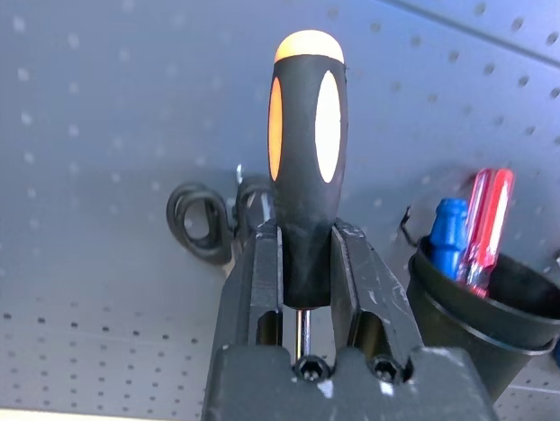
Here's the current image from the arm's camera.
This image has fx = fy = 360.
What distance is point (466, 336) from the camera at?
177 millimetres

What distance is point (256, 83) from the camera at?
195 millimetres

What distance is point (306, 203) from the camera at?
111 millimetres

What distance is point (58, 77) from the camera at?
185 millimetres

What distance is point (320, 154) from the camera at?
108 millimetres

